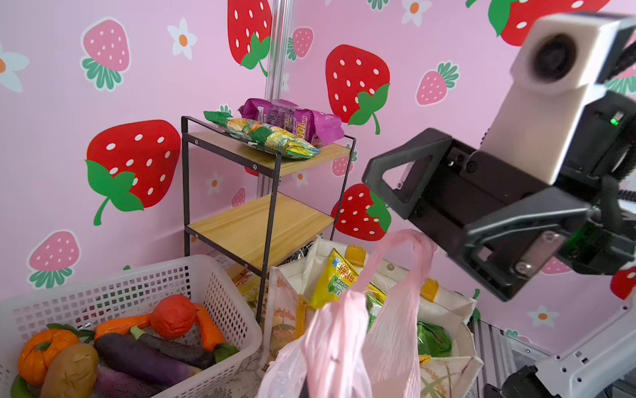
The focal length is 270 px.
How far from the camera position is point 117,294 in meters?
0.488

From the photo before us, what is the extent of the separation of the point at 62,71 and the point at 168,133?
7.19 inches

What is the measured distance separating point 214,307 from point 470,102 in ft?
2.251

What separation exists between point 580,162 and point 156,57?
62.0 centimetres

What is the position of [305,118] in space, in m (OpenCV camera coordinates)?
(-0.023, -0.132, 0.499)

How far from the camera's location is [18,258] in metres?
0.411

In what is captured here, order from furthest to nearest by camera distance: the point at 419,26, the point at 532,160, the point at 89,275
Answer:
the point at 419,26
the point at 89,275
the point at 532,160

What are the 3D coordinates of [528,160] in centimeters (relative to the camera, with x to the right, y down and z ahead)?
(12.9, -2.1, 16.3)

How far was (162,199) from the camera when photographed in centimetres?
60.5

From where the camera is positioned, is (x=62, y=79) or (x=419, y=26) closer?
(x=62, y=79)

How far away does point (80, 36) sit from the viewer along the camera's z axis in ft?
1.371

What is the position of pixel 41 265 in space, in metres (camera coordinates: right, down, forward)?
(-0.450, 0.102, 0.437)

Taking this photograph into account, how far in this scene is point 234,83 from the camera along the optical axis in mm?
698

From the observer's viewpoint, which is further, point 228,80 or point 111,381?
point 228,80

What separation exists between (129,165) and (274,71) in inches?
17.58

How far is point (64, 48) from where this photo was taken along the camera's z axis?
0.406m

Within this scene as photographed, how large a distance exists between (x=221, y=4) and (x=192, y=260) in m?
0.505

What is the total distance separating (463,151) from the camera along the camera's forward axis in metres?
0.202

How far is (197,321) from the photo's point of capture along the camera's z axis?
0.523 metres

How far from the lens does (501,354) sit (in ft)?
2.038

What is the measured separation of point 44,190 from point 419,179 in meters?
0.540

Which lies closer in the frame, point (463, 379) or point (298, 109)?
point (463, 379)

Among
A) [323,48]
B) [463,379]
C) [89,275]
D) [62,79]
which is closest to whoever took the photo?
[463,379]
